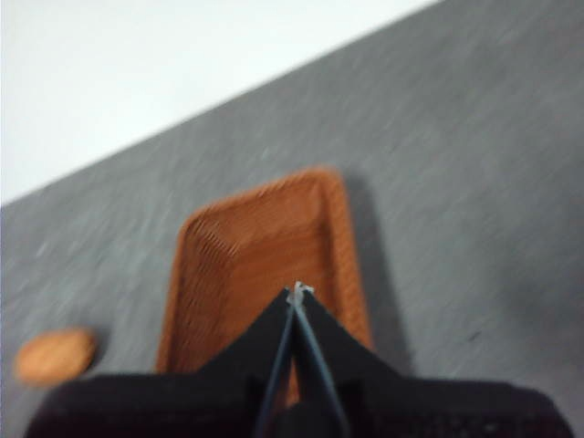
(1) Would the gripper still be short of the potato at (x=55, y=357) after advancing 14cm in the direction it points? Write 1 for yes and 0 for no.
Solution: 1
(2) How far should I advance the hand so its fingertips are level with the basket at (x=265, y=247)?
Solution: 30.9cm
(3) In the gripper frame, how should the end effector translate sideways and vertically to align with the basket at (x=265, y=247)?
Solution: 3.7cm left; 12.9cm down
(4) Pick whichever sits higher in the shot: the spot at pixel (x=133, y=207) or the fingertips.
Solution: the spot at pixel (x=133, y=207)
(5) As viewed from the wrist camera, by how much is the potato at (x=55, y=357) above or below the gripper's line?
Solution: 23.8cm down
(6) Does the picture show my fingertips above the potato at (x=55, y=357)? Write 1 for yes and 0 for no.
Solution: 1
